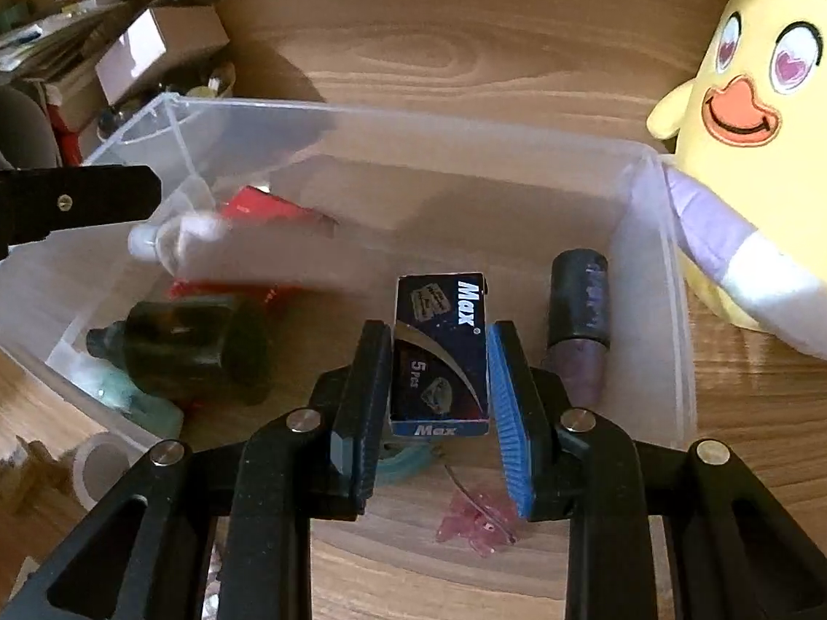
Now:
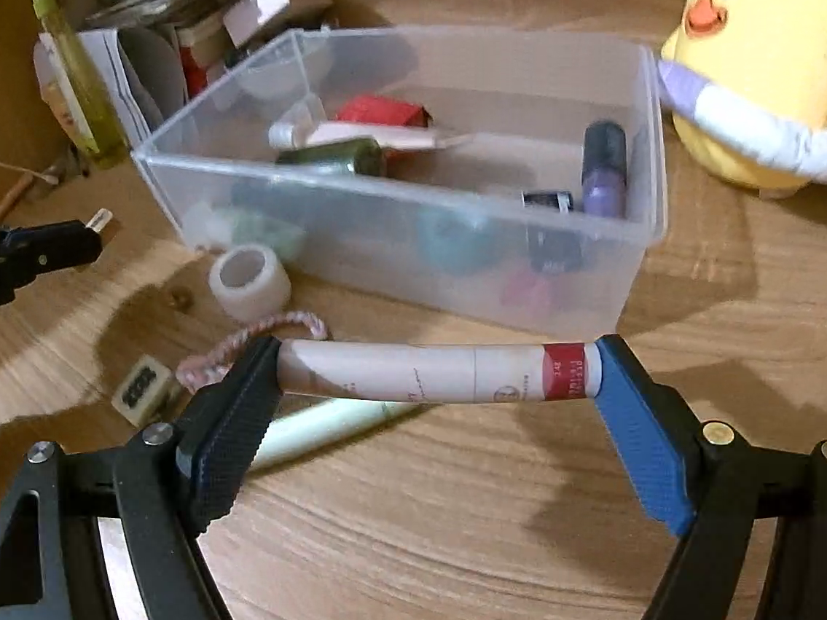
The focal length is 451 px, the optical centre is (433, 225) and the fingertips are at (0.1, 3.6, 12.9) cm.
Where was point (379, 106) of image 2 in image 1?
[274, 204]
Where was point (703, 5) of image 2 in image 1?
[736, 94]
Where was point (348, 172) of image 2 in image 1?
[215, 366]
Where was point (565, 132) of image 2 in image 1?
[523, 250]
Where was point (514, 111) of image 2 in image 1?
[454, 217]
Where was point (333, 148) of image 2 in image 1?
[196, 327]
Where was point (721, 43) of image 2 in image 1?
[763, 161]
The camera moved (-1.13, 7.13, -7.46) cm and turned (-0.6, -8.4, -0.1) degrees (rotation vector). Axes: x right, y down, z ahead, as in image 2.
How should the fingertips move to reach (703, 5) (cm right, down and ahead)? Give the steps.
Match in image 1: (736, 94)
Lens distortion: too large to triangulate
Depth by eye ≈ 19.9 cm
Right of the camera ≈ 15.2 cm
Down from the camera ≈ -12.4 cm
From the fingertips = (right, down, depth) − fingertips = (15.2, -12.4, 19.9) − (0.1, 3.6, 12.9) = (15.1, -16.0, 7.0) cm
If I closed now, would that point be between the fingertips? no
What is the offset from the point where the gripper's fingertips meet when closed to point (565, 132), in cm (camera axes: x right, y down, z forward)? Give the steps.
Match in image 1: (523, 250)
Lens distortion: small
Without the rotation = (523, 250) rotated by (0.6, 8.4, 0.1) degrees = (594, 246)
Disparity in y = 246 − 132 = 114 px
Pixels from centre = 246 − 225 = 21 px
Depth = (focal length × move down − pixels from centre × move ahead) / disparity = (451 × 7.13 − 21 × (-7.46)) / 114 = (3215.63 − (-156.66)) / 114 = 3372.29 / 114 = 29.6 cm
Right of the camera ≈ 9.0 cm
Down from the camera ≈ -6.4 cm
From the fingertips = (right, down, depth) − fingertips = (9.0, -6.4, 29.6) − (0.1, 3.6, 12.9) = (8.9, -10.0, 16.7) cm
If I closed now, would that point be between the fingertips? no
